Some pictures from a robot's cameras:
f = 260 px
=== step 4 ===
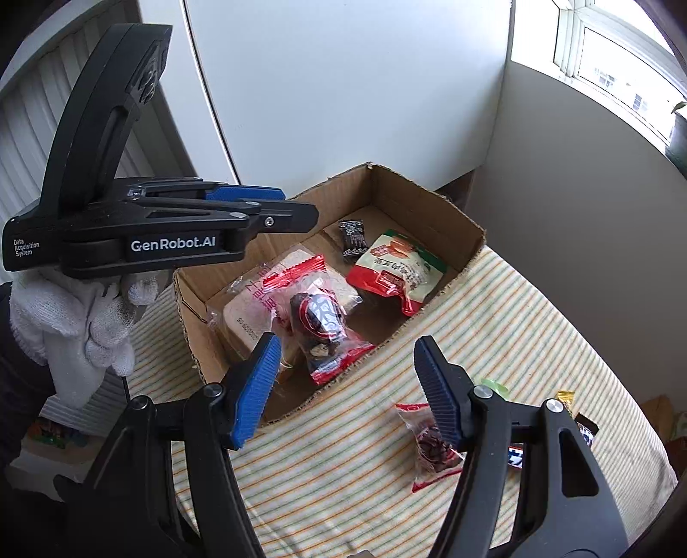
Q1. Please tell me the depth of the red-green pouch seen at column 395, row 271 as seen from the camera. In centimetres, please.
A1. 23.2

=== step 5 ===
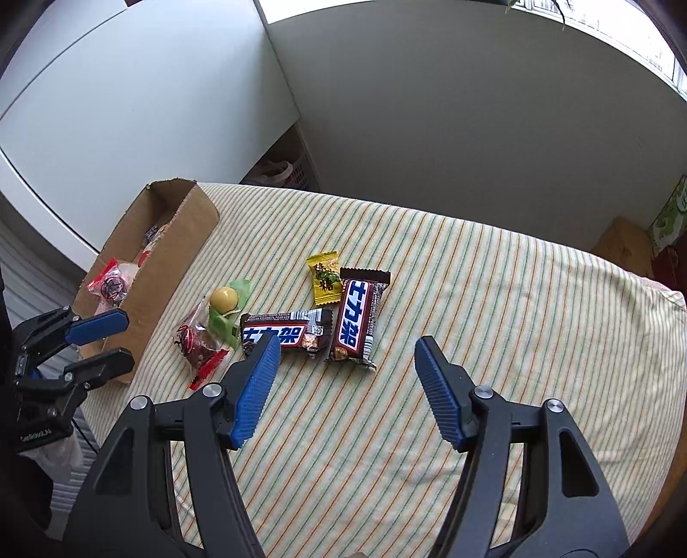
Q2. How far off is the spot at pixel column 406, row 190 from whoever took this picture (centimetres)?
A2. 77.4

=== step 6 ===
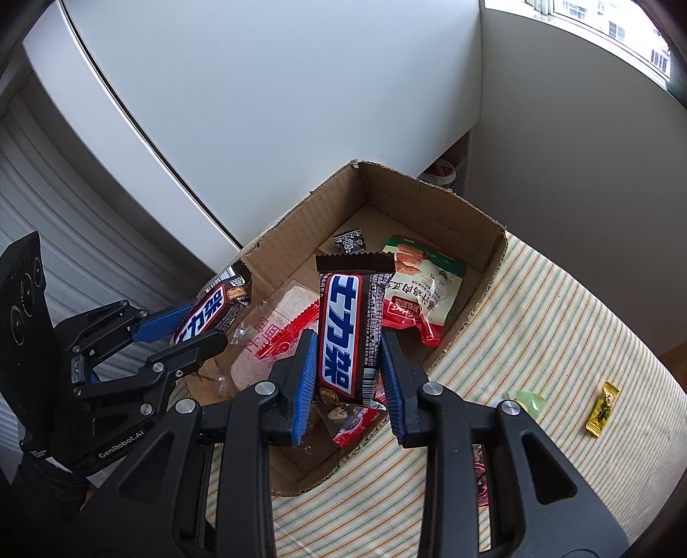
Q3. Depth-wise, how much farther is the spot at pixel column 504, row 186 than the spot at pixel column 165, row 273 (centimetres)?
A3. 26.3

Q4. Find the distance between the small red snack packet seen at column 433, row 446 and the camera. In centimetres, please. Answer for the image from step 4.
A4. 14.7

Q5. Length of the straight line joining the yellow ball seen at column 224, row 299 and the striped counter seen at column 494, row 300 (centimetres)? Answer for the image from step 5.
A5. 23.5

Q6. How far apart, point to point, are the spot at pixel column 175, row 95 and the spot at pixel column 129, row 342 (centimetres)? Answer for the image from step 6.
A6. 19.2

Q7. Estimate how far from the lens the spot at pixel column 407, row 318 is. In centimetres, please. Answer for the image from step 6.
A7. 19.1

